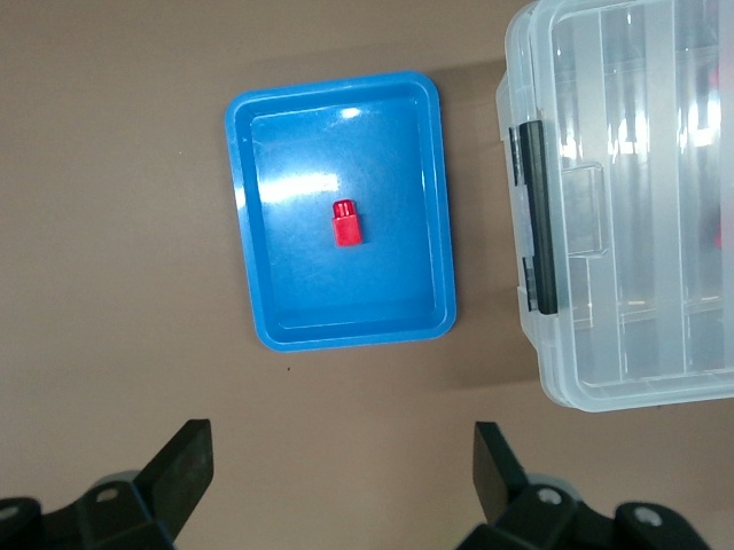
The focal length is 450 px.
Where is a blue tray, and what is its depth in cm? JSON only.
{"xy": [247, 229], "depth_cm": 56.9}
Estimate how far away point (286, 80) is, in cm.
56.1
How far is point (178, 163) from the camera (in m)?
0.582
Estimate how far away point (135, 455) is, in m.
0.651
